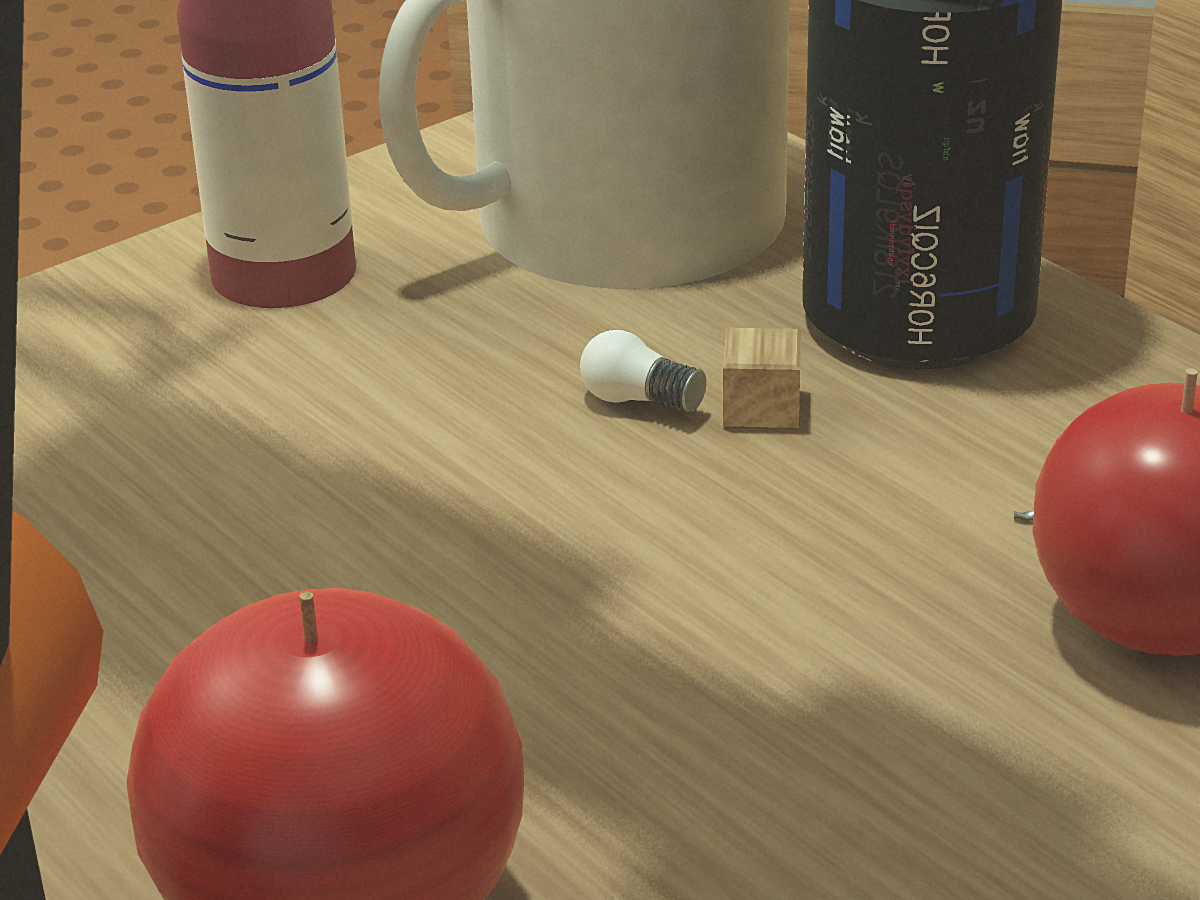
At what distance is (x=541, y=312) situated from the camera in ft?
2.314

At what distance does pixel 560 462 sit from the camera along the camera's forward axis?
64.2cm

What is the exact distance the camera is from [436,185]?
69.8cm

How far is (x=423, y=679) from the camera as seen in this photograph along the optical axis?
0.467 metres

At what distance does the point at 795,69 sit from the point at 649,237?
0.934 m

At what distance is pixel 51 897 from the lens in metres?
0.515

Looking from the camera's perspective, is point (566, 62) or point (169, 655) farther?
point (566, 62)

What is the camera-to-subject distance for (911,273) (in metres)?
0.653

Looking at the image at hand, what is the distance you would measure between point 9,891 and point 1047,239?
62.16 inches

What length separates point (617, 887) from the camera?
513 mm

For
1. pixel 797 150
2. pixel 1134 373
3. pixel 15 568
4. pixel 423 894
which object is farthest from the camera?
pixel 797 150

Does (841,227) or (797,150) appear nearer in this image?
(841,227)

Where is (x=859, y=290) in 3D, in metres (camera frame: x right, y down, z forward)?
(0.069, -0.042, 0.662)

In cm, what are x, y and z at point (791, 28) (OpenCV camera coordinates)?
(12.2, -26.9, 159.9)

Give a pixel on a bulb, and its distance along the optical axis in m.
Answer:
[638, 373], 0.652 m

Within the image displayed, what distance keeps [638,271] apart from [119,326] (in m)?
0.147

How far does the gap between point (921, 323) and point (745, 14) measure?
0.324 ft

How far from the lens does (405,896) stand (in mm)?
460
